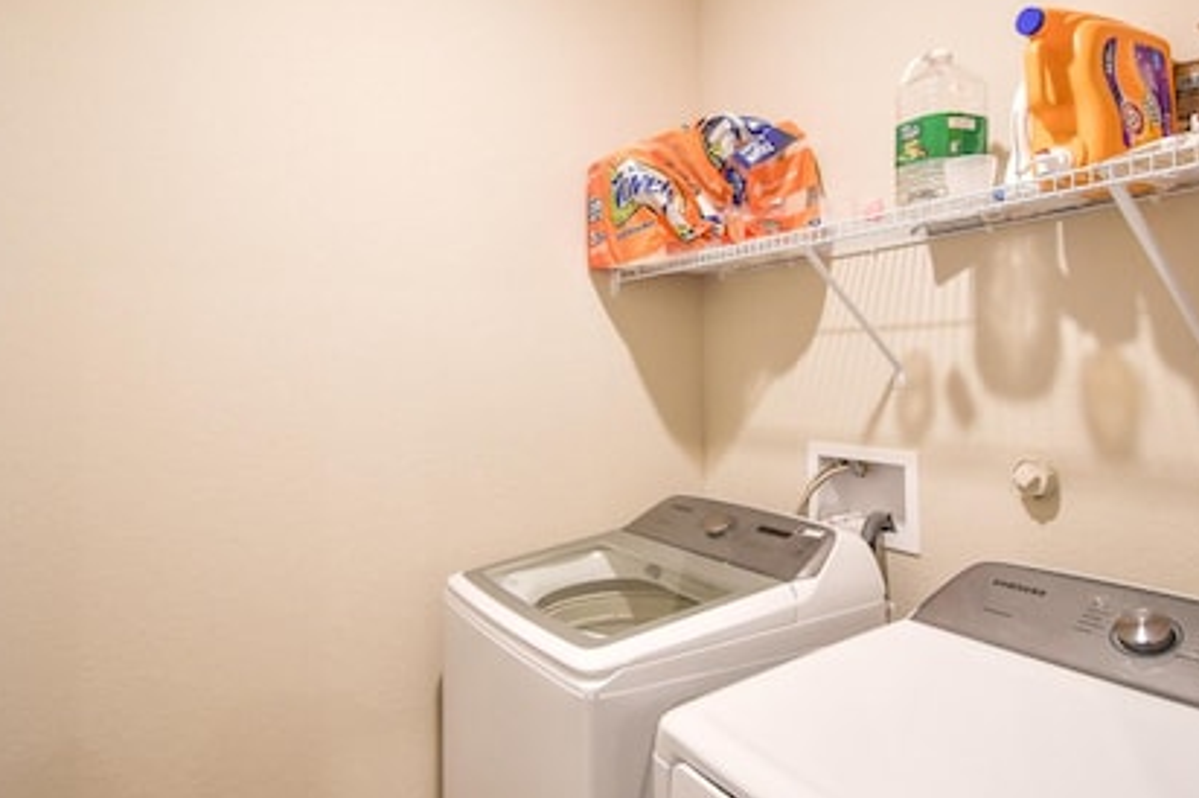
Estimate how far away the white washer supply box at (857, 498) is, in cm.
162.5
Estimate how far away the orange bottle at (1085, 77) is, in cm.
104.6
